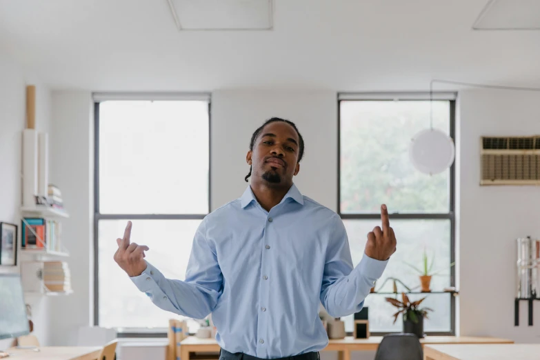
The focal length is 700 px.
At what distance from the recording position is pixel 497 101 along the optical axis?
5988 mm

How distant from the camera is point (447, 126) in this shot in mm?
6191

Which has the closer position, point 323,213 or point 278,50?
point 323,213

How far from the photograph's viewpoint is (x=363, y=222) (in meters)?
6.12

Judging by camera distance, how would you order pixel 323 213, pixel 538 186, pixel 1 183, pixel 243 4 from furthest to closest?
1. pixel 538 186
2. pixel 1 183
3. pixel 243 4
4. pixel 323 213

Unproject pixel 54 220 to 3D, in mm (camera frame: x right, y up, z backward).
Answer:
(-1721, -323, -5566)

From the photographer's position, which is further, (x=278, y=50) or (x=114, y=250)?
(x=114, y=250)

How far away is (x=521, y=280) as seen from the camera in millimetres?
5871

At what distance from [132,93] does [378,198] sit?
236cm

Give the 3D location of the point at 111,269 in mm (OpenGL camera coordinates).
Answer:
(-1389, -782, -6094)

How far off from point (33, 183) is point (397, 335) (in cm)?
284

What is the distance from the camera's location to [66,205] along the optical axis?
599 centimetres

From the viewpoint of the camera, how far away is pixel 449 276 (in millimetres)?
6094

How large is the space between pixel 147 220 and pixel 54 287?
118 cm

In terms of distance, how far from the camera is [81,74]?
5.44 metres

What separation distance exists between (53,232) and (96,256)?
828mm

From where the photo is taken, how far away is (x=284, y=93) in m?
6.01

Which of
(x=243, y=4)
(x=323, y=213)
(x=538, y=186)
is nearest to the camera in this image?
(x=323, y=213)

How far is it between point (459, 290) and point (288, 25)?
2.93m

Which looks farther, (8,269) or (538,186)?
(538,186)

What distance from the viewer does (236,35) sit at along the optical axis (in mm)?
4469

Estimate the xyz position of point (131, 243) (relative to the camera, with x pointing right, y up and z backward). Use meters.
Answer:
(-0.34, -0.16, -1.70)

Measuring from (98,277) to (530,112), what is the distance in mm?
4014
